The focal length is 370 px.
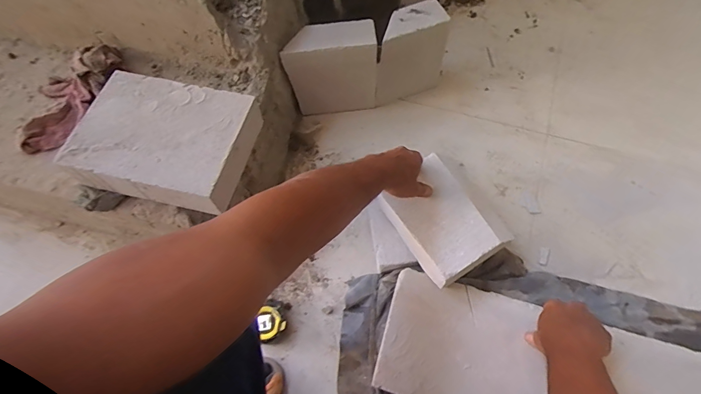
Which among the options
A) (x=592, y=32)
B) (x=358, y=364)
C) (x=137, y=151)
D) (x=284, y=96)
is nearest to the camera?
(x=137, y=151)

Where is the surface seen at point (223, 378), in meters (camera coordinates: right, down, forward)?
(-0.117, 0.167, 0.339)

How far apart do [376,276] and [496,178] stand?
351 mm

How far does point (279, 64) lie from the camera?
0.756 meters

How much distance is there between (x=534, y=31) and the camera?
3.258 feet

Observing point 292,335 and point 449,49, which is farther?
point 449,49

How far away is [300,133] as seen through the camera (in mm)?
890

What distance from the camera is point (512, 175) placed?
32.22 inches

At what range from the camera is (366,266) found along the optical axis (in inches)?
28.96

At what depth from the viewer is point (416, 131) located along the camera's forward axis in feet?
2.843

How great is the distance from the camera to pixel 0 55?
824mm

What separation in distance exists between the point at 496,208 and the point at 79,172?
0.760m

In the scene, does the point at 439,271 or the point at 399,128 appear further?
the point at 399,128

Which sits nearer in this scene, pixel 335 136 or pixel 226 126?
pixel 226 126

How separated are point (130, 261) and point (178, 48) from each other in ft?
2.224

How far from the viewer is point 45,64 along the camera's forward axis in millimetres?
812

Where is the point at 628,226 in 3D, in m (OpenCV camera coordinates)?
(0.558, 0.060, 0.739)

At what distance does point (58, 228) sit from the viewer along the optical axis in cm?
80.4

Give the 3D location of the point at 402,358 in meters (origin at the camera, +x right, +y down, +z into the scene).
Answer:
(0.083, 0.259, 0.589)

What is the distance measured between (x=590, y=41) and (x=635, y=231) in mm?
528

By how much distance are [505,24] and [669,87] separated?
416mm

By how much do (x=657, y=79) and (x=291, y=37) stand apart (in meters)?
0.864

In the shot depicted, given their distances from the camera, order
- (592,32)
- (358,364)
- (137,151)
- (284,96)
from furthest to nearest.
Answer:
(592,32)
(284,96)
(358,364)
(137,151)
